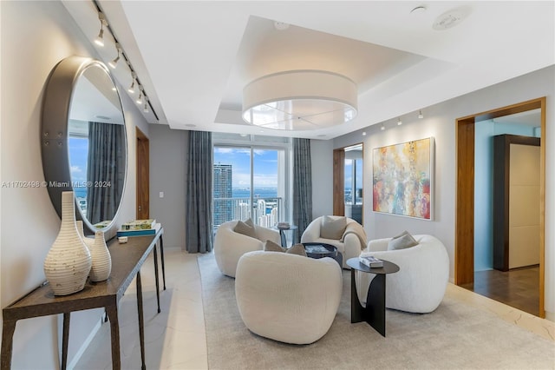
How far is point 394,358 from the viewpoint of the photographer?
6.84 ft

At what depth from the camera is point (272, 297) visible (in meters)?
2.21

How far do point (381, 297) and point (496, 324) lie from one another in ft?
4.07

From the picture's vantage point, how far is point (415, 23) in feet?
5.70

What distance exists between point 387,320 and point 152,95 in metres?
3.91

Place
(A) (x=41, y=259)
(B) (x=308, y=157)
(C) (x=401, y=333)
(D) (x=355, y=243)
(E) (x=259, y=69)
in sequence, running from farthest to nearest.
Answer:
(B) (x=308, y=157), (D) (x=355, y=243), (E) (x=259, y=69), (C) (x=401, y=333), (A) (x=41, y=259)

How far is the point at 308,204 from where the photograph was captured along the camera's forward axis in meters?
6.46

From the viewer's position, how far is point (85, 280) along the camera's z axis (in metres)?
1.36

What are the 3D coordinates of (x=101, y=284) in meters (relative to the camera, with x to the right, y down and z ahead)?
(-0.96, 0.54, 1.45)

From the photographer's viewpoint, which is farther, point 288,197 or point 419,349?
point 288,197

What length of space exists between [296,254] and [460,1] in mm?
2119

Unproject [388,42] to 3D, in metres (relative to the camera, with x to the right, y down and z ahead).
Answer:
(0.83, -1.07, 1.98)

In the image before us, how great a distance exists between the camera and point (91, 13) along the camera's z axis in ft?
6.05

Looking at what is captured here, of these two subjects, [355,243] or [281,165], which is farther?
[281,165]

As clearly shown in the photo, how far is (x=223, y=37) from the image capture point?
1.87 m

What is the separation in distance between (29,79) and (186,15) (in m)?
0.92

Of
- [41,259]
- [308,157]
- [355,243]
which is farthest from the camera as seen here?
[308,157]

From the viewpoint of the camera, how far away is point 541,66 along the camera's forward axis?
236 centimetres

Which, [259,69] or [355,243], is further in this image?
[355,243]

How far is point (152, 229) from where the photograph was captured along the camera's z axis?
2.88 meters

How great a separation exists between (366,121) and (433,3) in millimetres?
3015

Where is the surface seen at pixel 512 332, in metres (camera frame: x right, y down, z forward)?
(2.18, 1.36, 2.46)

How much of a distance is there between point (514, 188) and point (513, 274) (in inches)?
53.5
